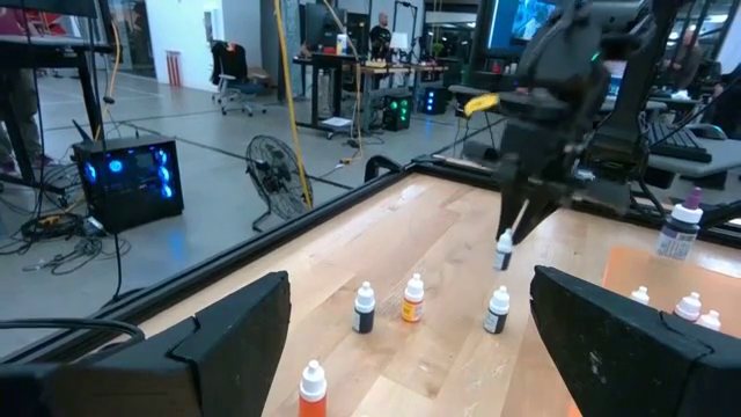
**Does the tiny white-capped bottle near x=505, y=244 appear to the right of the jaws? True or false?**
True.

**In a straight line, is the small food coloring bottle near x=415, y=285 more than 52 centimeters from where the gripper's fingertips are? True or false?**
False.

